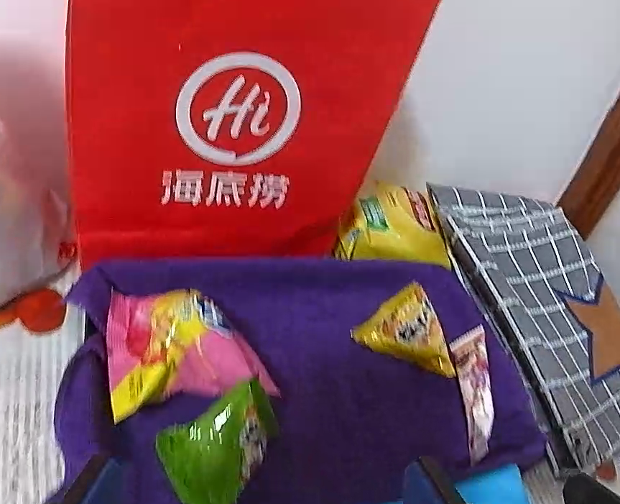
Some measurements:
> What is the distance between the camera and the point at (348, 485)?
Depth: 0.260 metres.
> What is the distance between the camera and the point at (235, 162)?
Depth: 0.311 metres.
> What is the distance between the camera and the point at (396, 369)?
Depth: 0.349 metres.
